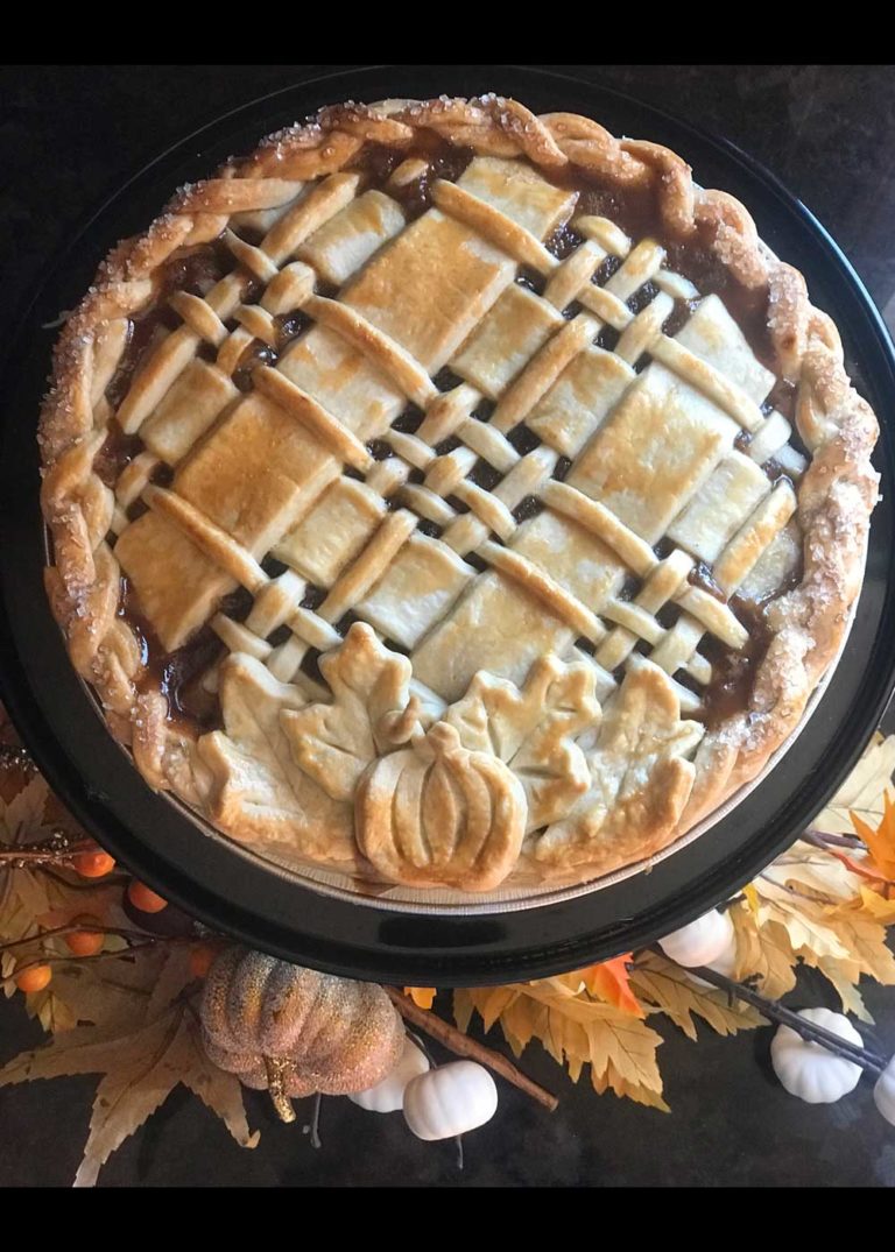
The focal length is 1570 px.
Q: Which is the far one, the pie dish or the cinnamon stick?
A: The cinnamon stick
Q: The cinnamon stick, length end to end?
A: ~73 mm
Q: What distance separates the golden brown crust near column 547, row 147 from the white mini pumpkin near column 815, row 1059?
A: ~320 mm
Q: Not the length, the width: how wide is the white mini pumpkin near column 815, row 1059?
A: ~33 mm
Q: the pie dish broader than 130 mm
Yes or no?
A: Yes
